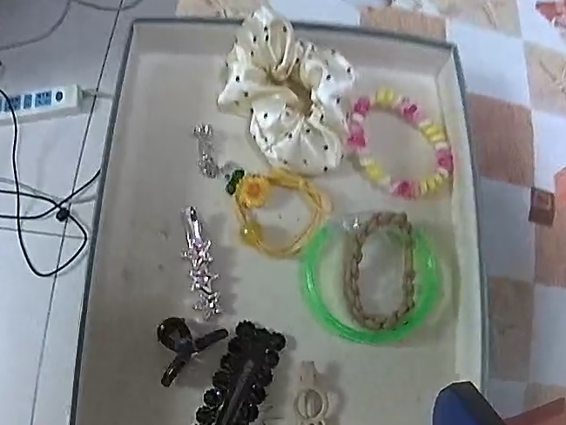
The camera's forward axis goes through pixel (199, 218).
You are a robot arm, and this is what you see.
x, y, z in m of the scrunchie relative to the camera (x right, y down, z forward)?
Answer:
(0.050, -0.054, 0.301)
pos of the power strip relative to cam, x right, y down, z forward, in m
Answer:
(-0.310, -0.246, 0.967)
